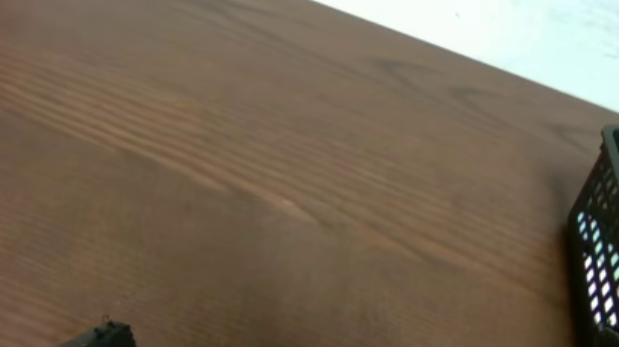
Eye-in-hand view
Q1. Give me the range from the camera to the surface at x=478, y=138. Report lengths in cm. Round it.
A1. 45 cm

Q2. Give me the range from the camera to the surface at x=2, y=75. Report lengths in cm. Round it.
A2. 37 cm

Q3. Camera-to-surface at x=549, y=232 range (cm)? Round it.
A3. 37 cm

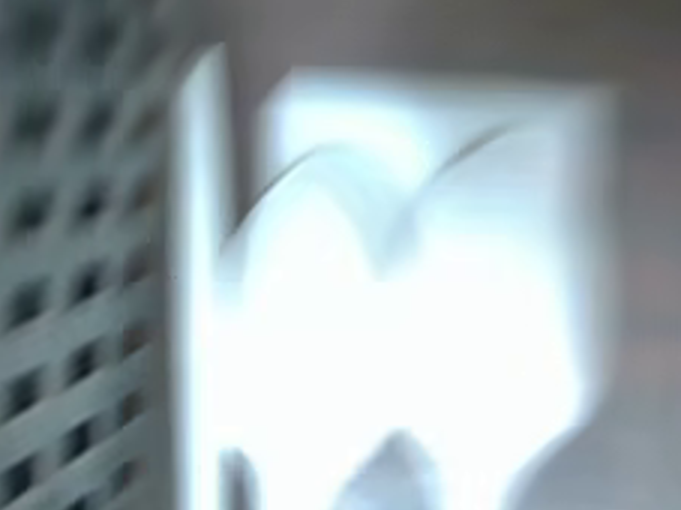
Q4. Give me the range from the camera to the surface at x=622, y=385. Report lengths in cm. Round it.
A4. 18 cm

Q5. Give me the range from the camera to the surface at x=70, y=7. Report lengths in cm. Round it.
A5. 14 cm

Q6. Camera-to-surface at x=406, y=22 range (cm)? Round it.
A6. 18 cm

